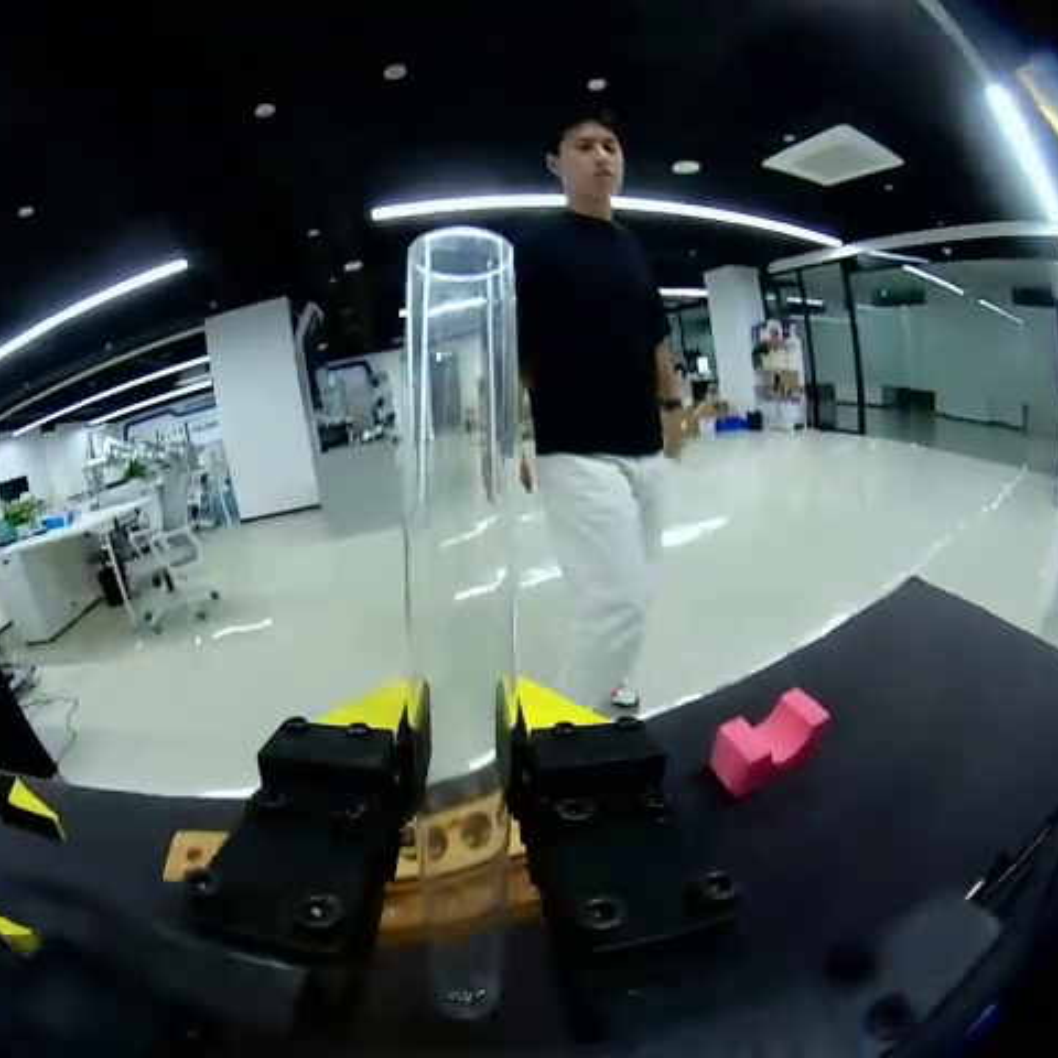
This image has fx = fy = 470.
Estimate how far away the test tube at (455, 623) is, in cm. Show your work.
True size ≈ 2.1 cm
Endpoints: (408, 623), (512, 623)
Size in the image = 512 - 408 = 104 px
Distance = focal length · true size / size in the image = 470 · 2.1 / 104 = 9.5 cm
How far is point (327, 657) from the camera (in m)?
2.00
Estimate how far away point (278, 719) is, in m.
1.57
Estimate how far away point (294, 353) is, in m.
4.37
